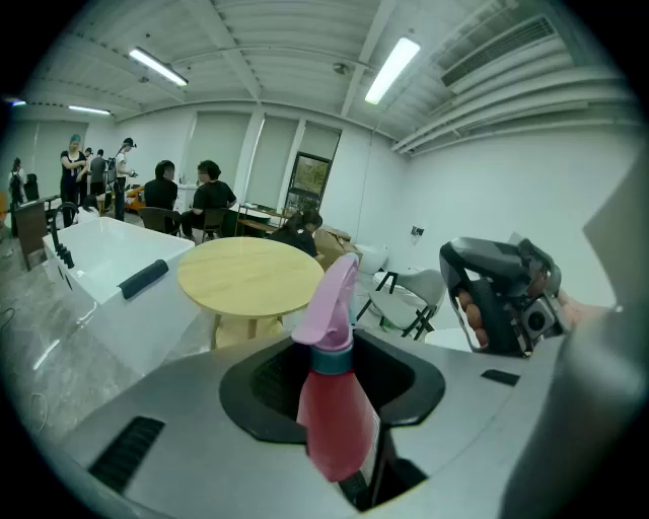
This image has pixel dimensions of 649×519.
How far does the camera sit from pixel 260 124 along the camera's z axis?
2.218 metres

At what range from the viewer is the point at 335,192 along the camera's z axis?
2847mm

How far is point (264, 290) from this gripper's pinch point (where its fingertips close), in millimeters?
391

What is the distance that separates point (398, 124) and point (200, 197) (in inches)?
122.99

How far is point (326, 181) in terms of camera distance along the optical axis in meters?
2.843

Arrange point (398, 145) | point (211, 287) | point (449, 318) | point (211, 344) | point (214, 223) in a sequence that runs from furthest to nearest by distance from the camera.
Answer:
point (398, 145)
point (214, 223)
point (449, 318)
point (211, 344)
point (211, 287)

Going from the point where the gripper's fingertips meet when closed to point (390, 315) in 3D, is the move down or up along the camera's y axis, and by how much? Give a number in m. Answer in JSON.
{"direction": "down", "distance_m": 0.338}

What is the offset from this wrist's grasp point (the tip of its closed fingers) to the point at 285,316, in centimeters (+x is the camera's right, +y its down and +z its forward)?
(-37.7, 47.1, 118.9)

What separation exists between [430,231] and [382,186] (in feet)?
4.690

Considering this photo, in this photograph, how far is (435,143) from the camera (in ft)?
5.931

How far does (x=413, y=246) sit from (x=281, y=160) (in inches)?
113.01

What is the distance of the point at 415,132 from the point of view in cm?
179.5

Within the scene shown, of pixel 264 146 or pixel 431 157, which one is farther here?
pixel 264 146

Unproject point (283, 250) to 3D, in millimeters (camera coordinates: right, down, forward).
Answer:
(-217, -38, 753)

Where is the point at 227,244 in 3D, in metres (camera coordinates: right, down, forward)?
(-0.454, -0.063, 0.631)

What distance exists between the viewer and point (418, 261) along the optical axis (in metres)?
2.008

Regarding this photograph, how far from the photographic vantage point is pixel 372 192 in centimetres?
282.3

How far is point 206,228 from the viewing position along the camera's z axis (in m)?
1.566

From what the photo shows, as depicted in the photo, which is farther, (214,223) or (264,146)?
(264,146)

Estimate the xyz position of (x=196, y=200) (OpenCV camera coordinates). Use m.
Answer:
(-1.472, -0.660, 1.361)

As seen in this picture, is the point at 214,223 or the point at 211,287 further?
the point at 214,223

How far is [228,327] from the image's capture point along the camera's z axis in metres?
0.704

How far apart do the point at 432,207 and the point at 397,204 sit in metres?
0.941

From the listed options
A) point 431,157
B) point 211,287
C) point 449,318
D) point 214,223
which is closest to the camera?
point 211,287

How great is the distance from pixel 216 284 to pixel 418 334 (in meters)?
1.222

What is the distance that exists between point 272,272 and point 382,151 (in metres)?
3.235

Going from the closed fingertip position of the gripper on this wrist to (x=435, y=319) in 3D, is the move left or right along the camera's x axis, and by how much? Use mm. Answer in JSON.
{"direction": "right", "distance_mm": 1317}
